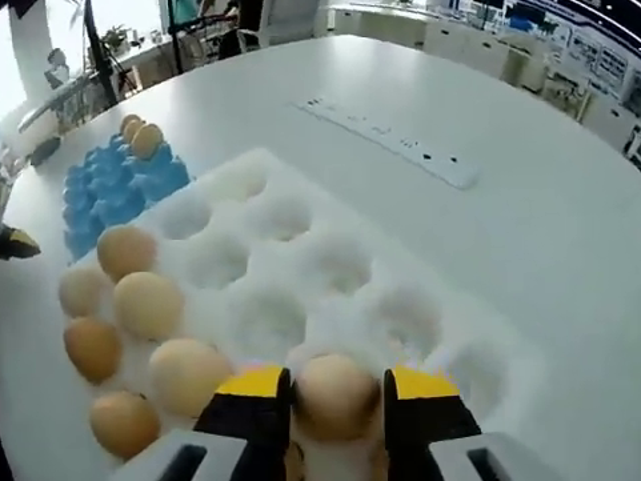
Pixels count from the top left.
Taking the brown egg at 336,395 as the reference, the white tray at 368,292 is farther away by 5.7 centimetres.
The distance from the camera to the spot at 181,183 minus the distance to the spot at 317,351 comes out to 10.8 centimetres.
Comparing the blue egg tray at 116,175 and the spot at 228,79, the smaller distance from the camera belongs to the blue egg tray at 116,175.
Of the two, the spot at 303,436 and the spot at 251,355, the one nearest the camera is the spot at 303,436.
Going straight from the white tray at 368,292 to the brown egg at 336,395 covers 6.8 centimetres.
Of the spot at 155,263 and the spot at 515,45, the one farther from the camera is the spot at 515,45.
